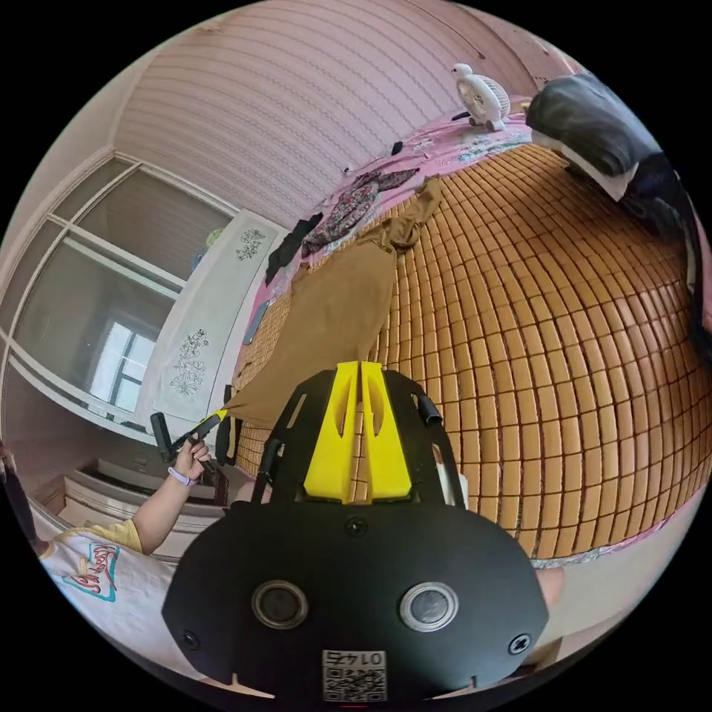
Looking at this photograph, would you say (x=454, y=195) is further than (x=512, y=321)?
Yes

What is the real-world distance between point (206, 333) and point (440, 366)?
133.6 centimetres

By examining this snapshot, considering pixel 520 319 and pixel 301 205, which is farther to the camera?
pixel 301 205

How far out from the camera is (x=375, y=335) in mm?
395

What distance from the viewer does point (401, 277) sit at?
0.405 m

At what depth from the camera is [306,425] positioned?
0.257ft

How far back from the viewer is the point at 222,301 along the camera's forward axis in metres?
1.187

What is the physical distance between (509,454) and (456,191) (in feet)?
1.867

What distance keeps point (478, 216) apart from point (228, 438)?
1074mm

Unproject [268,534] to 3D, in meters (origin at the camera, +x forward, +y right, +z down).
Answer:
(0.041, -0.023, 0.044)

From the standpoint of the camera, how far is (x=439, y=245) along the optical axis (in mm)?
360

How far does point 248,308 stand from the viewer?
4.269 feet

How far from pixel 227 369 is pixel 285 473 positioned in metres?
1.324

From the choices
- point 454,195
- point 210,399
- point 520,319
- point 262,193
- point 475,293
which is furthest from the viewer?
point 262,193

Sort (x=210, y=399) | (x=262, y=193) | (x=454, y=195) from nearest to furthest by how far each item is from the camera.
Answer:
(x=454, y=195)
(x=210, y=399)
(x=262, y=193)

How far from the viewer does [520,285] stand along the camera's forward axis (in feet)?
0.742

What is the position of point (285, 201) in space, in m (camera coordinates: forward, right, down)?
(1.396, -0.609, -1.382)

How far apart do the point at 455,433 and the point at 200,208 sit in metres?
2.368

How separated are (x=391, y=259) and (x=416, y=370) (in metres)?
0.284

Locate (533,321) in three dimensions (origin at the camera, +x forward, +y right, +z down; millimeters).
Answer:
(201, 221, -53)

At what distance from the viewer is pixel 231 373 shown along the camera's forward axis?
115.0 centimetres

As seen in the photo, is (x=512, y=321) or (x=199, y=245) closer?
(x=512, y=321)

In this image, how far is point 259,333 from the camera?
3.341ft
